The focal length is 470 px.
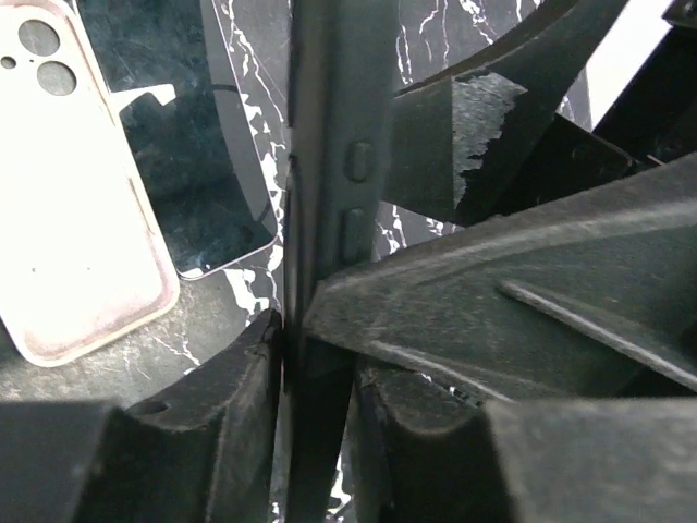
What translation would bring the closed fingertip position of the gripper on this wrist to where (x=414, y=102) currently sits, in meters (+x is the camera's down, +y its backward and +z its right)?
(-0.069, -0.002, 0.033)

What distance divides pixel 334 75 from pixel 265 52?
0.231 metres

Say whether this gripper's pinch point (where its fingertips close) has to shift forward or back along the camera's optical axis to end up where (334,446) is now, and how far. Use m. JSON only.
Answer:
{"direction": "back", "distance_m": 0.036}

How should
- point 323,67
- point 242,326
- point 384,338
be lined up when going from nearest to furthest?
point 323,67, point 384,338, point 242,326

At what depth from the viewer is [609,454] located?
0.033 meters

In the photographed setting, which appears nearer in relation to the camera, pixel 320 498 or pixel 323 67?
pixel 323 67

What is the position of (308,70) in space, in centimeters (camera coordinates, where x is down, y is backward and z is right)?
(-3.1, -7.5, -0.6)

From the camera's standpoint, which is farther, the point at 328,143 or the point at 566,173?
the point at 566,173

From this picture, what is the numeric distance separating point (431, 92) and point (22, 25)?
176mm

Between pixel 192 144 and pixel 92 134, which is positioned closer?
pixel 92 134

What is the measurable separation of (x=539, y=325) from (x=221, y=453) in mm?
64

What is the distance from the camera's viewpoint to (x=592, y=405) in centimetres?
3.5

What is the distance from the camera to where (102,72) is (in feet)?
0.692

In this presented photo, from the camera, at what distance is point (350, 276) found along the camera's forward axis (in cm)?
8.6

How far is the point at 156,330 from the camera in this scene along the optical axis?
0.237 meters

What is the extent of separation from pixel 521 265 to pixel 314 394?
0.050 metres

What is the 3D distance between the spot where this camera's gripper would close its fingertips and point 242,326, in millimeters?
135

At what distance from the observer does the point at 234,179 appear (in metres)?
0.261

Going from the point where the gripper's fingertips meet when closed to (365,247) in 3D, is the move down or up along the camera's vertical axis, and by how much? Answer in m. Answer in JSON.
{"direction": "up", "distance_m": 0.022}

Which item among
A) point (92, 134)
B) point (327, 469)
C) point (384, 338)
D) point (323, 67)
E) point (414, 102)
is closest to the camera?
point (323, 67)

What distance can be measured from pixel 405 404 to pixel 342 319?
0.019 meters

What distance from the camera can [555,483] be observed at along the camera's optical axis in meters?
0.031

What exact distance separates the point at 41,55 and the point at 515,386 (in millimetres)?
226

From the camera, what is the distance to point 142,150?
0.224 m

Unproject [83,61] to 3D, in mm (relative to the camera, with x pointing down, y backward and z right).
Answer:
(-91, -206, -121)

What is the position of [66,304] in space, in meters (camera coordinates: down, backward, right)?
(0.020, -0.204, -0.128)

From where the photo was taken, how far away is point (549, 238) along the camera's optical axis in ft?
0.269
